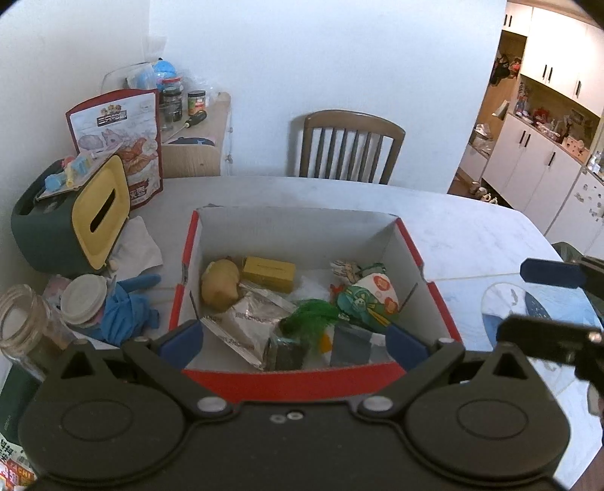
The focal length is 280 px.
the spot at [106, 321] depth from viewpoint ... 11.0 in
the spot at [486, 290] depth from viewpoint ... 17.0 in
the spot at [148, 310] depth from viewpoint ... 12.6 in
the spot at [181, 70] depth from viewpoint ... 31.5 in
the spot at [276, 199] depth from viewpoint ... 21.0 in
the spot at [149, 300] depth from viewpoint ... 13.6 in
